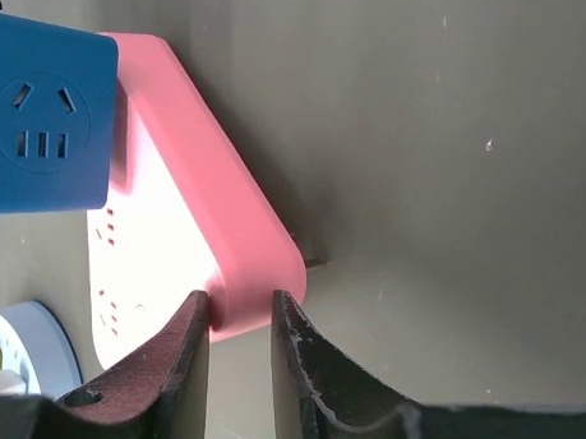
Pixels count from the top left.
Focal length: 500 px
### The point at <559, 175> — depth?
I'd say 12.9 cm.

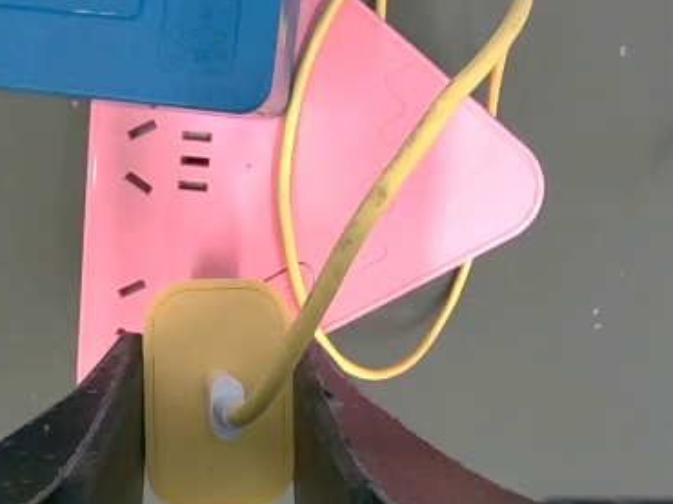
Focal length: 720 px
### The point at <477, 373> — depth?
I'd say 24.6 cm.

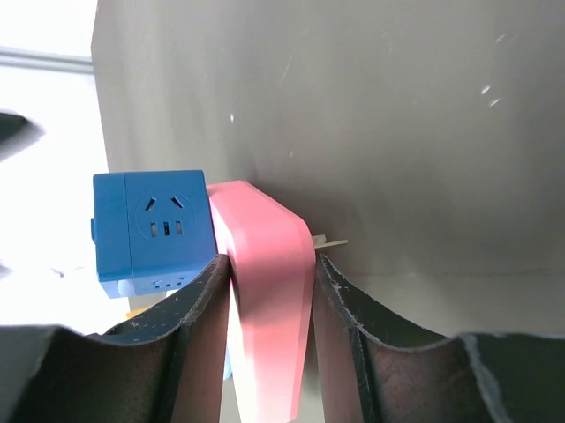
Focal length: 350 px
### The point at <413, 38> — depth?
I'd say 13.1 cm.

